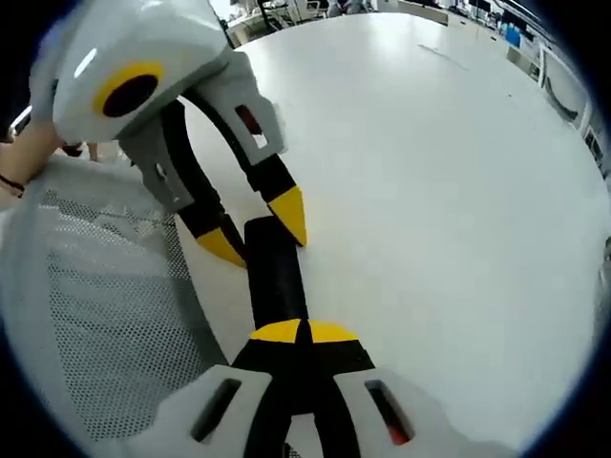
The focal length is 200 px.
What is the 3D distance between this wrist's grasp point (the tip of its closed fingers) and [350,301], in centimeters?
2.4

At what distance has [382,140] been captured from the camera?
0.573ft

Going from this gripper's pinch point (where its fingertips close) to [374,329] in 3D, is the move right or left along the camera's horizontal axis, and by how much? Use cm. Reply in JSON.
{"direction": "right", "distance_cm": 3.9}

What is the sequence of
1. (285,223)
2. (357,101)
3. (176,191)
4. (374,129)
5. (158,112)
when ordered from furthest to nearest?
(357,101), (374,129), (285,223), (176,191), (158,112)

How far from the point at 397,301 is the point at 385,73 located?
30.6 centimetres

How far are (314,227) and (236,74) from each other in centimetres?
12.3

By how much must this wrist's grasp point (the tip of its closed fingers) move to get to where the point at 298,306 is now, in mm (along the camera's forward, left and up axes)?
(3, 15, 2)

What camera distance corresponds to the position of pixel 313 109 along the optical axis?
0.213 metres

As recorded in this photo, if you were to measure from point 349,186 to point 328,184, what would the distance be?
1.8 centimetres

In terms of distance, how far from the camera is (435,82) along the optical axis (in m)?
0.194

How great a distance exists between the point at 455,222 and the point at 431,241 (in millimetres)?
31

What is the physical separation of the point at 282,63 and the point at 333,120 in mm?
239

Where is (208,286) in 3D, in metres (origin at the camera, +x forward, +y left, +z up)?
(0.166, 0.088, -0.054)

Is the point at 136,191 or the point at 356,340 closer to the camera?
the point at 356,340

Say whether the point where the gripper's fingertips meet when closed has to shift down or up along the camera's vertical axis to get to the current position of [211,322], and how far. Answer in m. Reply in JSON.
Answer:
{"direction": "down", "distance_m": 0.029}

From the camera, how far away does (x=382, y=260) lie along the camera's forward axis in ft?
0.456

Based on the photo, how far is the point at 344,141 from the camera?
0.184 metres

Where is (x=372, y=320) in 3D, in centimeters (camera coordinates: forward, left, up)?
(12.6, -4.9, -6.5)

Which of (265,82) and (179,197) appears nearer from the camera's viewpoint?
(179,197)

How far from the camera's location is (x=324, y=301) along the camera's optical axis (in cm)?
13.9

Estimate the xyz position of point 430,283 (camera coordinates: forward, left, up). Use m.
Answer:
(0.123, -0.093, -0.041)

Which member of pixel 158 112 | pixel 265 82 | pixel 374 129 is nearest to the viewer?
pixel 158 112

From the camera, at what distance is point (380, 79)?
21.3cm

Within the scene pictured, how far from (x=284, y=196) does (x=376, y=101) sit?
0.183 meters

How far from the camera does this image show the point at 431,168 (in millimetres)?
152

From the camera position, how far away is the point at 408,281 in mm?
129

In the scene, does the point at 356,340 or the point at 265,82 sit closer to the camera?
the point at 356,340
